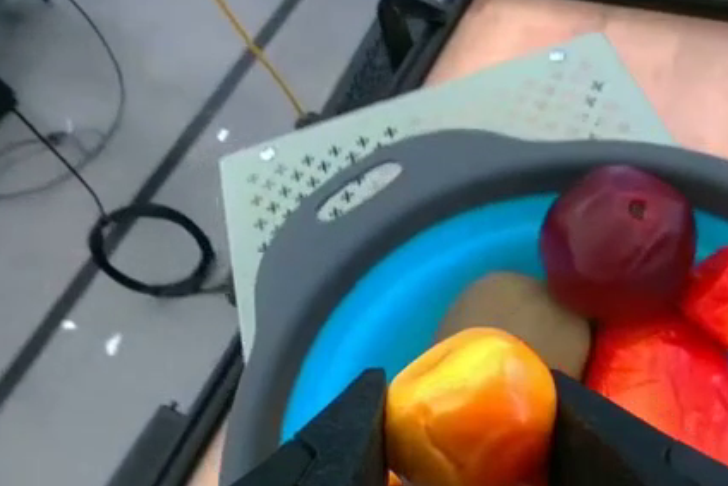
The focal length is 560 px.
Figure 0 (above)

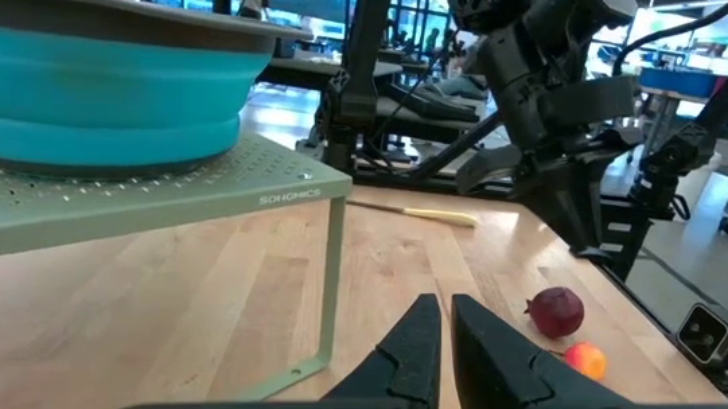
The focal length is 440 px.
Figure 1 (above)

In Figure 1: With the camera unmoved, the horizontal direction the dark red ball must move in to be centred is left.
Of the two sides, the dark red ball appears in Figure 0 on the right.
